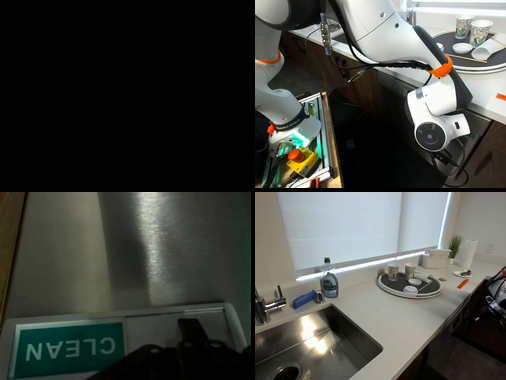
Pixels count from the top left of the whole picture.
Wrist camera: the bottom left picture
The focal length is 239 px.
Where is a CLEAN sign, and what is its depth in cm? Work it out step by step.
Position in the image: (106, 331)
Edges: (13, 352), (124, 344)
Size in the image = sqrt((124 - 13)**2 + (352 - 344)**2) = 111 px
Actual size ~ 7.8 cm
Depth = focal length * actual size / size in the image = 239 * 7.8 / 111 = 16.8 cm
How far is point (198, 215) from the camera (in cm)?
25.7
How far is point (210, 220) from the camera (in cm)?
25.4
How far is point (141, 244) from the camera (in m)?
0.23
